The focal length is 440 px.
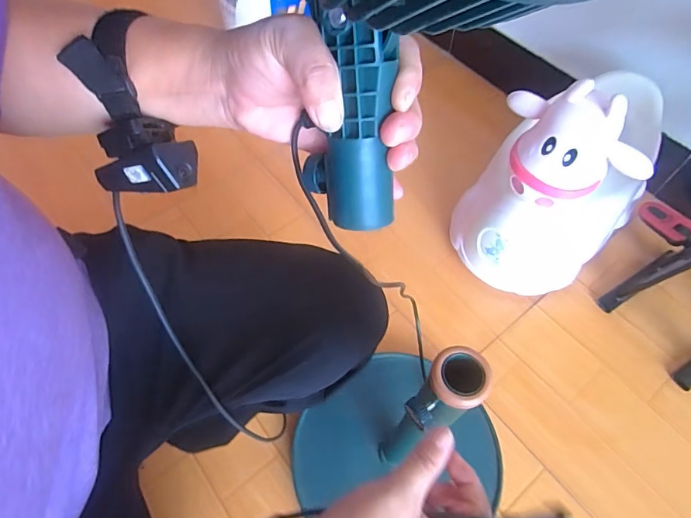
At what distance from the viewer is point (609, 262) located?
0.83 m

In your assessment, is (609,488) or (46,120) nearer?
(46,120)

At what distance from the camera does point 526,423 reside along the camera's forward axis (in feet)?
2.25

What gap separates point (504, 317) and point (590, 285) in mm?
174

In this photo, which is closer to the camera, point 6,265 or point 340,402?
point 6,265

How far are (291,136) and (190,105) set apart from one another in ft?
0.23

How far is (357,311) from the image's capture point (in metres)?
0.45

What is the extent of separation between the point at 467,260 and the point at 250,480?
0.51 meters

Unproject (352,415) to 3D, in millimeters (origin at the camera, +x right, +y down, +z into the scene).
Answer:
(10, 229, 648)

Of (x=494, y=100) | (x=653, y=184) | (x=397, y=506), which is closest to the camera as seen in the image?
(x=397, y=506)

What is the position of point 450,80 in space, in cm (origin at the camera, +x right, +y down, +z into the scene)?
(24.3, -41.1, 101.9)

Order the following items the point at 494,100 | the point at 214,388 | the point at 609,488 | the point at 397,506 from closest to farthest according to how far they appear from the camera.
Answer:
the point at 397,506, the point at 214,388, the point at 609,488, the point at 494,100

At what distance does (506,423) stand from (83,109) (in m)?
0.68

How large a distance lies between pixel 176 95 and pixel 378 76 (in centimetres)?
13.3

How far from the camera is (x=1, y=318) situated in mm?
181

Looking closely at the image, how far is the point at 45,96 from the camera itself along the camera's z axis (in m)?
0.28

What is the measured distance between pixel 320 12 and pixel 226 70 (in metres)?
0.06

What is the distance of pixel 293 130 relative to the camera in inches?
10.30

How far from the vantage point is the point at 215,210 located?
0.89m

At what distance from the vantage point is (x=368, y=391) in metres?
0.67

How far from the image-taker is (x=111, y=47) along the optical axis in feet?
0.85

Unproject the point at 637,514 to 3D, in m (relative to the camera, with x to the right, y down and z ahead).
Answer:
(0.411, 0.360, 0.624)

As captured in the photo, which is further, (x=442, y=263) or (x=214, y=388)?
(x=442, y=263)
